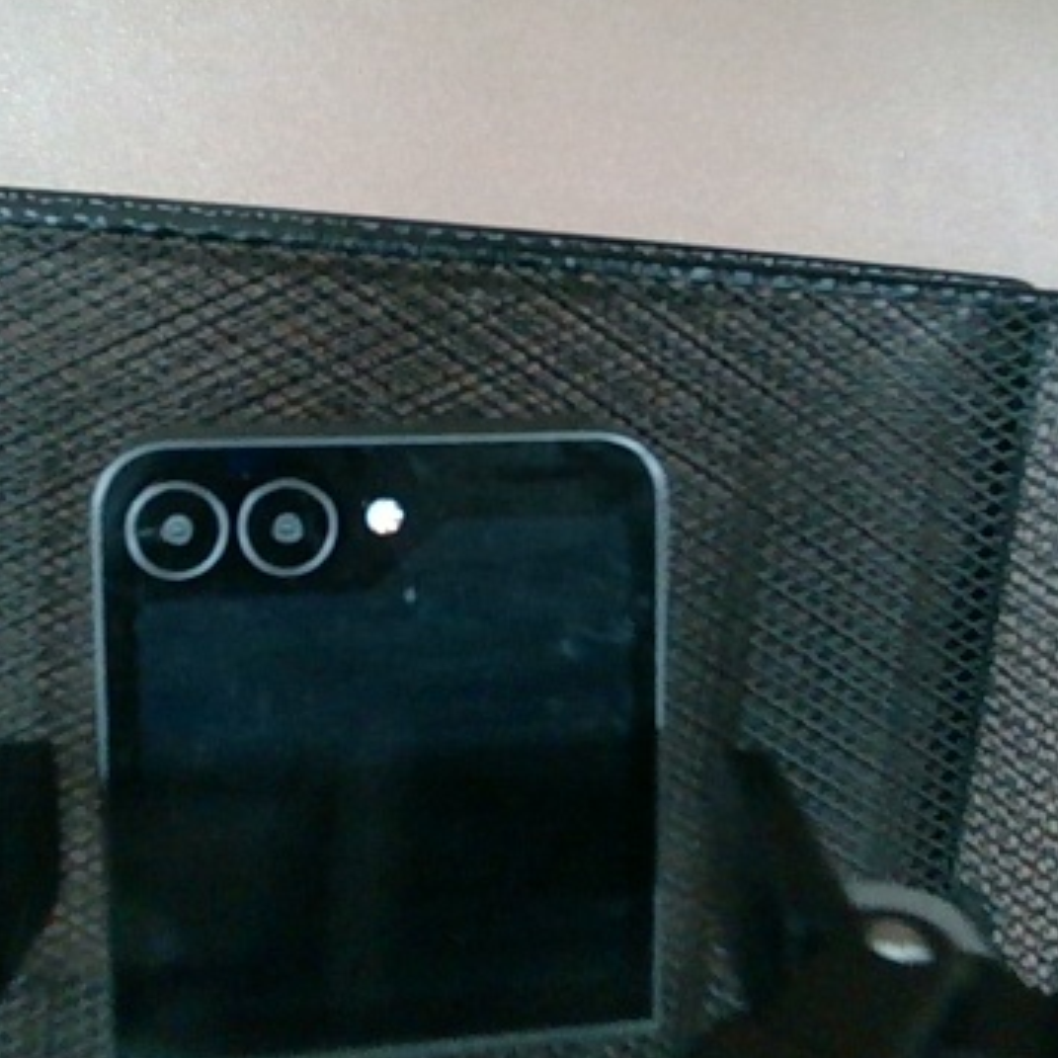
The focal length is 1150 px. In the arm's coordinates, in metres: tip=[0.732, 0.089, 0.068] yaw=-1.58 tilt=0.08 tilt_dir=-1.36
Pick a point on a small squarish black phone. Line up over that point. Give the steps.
Small squarish black phone: at (380, 748)
Spot straight below the gripper: (397, 780)
Error right in the picture ~ -0.002 m
Error up in the picture ~ 0.012 m
Picture right, in the arm's axes = (cos(yaw), sin(yaw)) = (cos(-1.58), sin(-1.58)) = (-0.009, -1.000)
Picture up, in the arm's axes = (-sin(yaw), cos(yaw)) = (1.000, -0.009)
Move = error right * picture right + error up * picture up = -0.002 * (-0.009, -1.000) + 0.012 * (1.000, -0.009) = (0.012, 0.002) m
New position = tip + move = (0.732, 0.089) + (0.012, 0.002) = (0.744, 0.091) m
Length of the move = sqrt(0.012**2 + 0.002**2) = 0.012 m
Lined up already (within 0.02 m)? 0.012 < 0.02, so yes
